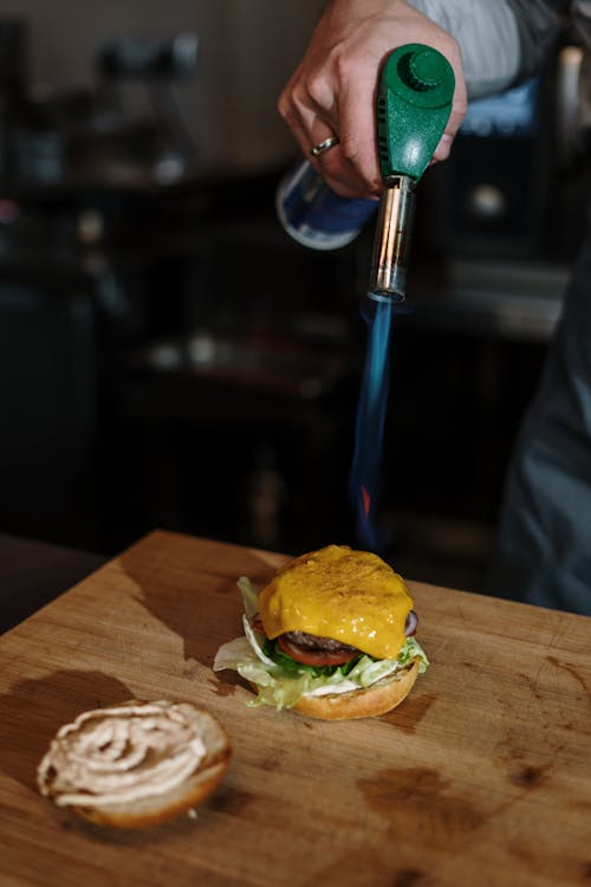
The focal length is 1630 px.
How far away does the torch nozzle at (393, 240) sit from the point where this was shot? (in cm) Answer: 96.8
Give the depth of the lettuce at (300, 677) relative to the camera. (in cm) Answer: 97.5
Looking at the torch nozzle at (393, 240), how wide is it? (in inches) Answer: 0.8
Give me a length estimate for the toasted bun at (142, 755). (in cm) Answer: 10.7
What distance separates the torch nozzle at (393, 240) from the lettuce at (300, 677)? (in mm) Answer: 266
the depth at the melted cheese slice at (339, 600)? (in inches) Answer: 38.4
